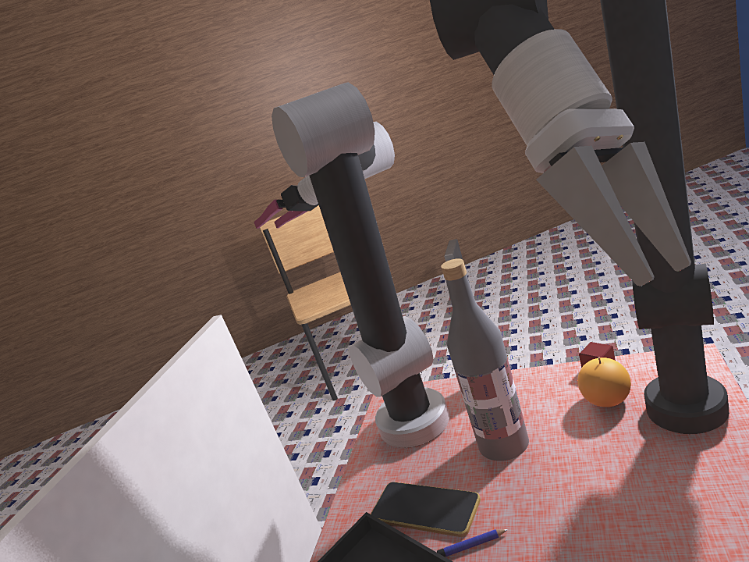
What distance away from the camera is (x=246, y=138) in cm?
311.1

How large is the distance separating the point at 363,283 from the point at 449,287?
0.130m

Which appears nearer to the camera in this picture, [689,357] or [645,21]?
[645,21]

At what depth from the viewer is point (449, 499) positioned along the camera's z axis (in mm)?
753

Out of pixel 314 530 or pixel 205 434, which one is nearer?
pixel 205 434

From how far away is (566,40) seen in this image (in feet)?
1.424

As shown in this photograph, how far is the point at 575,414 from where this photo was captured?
84.0cm

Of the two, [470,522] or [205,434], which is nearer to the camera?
[470,522]

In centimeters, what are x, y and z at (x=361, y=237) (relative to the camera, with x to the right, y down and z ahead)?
(-1.8, -5.9, 76.0)

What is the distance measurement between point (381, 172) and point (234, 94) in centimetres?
95.4

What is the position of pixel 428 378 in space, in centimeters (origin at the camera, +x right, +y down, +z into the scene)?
(25.5, 45.6, 259.7)

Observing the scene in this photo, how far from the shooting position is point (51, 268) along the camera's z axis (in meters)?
3.030

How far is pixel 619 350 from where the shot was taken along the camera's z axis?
2.336m

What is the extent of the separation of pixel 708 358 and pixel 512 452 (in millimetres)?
350

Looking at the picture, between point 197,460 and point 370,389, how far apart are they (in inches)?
13.50

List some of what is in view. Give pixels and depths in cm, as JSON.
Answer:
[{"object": "bottle", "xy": [483, 371], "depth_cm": 74.2}, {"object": "phone", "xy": [427, 508], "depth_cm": 75.0}]

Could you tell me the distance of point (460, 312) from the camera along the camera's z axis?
0.736 m

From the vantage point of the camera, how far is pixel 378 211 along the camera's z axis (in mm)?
3438
